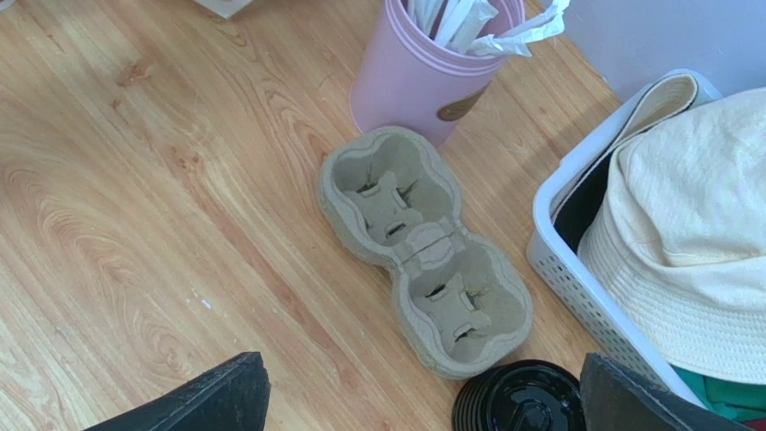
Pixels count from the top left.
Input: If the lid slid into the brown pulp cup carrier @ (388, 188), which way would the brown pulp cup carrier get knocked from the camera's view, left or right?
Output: left
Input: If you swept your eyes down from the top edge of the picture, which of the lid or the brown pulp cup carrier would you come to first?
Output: the brown pulp cup carrier
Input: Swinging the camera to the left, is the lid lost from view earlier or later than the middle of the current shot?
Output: earlier
